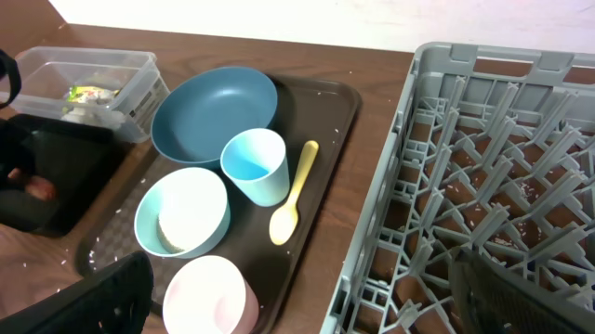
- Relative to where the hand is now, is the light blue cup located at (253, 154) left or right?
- Left.
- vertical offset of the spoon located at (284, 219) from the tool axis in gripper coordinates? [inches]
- Down by 5.8 in.
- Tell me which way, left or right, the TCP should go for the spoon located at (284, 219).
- Left.
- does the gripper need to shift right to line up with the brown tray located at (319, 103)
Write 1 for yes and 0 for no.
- 1
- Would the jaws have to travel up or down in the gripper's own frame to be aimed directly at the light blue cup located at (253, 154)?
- Down.
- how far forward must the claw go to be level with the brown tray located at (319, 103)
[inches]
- 16.6 in.
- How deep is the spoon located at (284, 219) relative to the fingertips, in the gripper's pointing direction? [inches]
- 9.7 in.
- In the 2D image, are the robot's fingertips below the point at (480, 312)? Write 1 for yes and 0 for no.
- 0.
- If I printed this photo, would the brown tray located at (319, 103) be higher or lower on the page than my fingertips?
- Higher.
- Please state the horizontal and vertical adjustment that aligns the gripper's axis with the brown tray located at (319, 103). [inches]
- Right by 1.5 in, down by 1.6 in.
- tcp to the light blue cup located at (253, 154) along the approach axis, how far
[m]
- 0.286 m.
